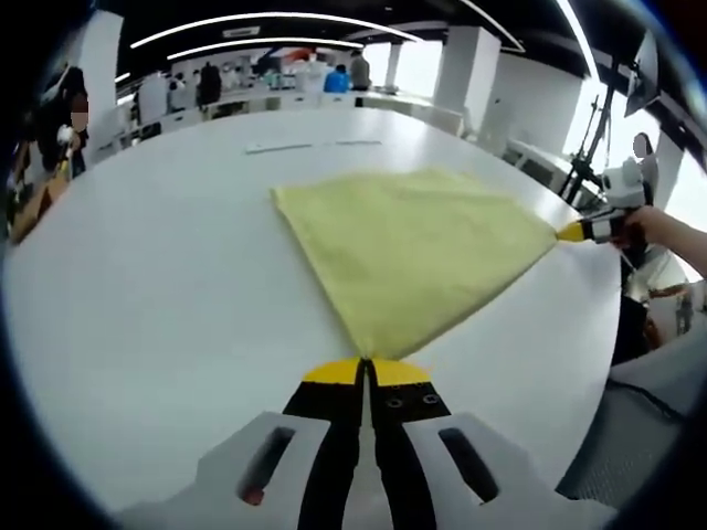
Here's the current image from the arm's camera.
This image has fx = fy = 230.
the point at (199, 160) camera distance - 13.6 in
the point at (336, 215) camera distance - 9.3 in
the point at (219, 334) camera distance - 5.1 in
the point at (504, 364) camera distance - 5.3 in
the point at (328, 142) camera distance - 17.4 in
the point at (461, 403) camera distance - 4.5 in
